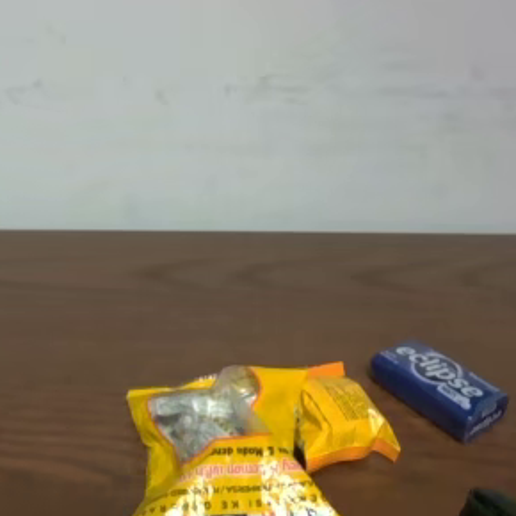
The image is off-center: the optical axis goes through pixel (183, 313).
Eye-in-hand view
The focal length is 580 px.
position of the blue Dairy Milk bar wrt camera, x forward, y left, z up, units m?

(0.359, -0.146, -0.039)

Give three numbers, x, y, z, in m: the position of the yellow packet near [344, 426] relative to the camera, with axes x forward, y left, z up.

(0.314, -0.087, -0.062)

